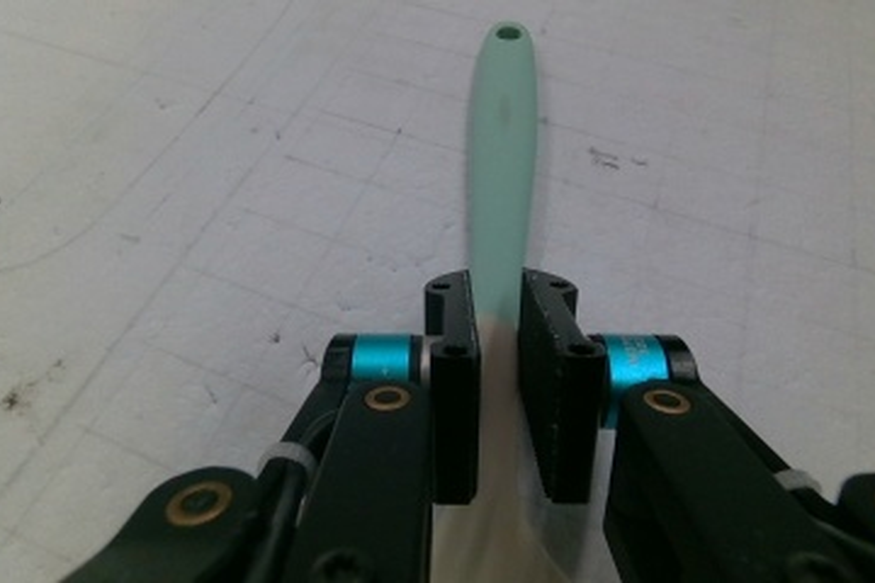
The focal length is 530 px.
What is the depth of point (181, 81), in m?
0.155
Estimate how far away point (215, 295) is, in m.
0.119
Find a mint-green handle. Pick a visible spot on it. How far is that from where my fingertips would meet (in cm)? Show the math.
Where the fingertips would meet: at (489, 326), depth ~ 11.4 cm
Mint-green handle: at (504, 103), depth ~ 15.2 cm
Ahead = object depth - fingertip depth = 15.2 - 11.4 = 3.8 cm
Right of the fingertips ~ 0.8 cm
Down from the fingertips ~ -6.2 cm
Straight-line distance = sqrt(ahead**2 + right**2 + down**2) = sqrt(3.8**2 + 0.8**2 + (-6.2)**2) = 7.3 cm
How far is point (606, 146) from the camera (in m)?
0.145
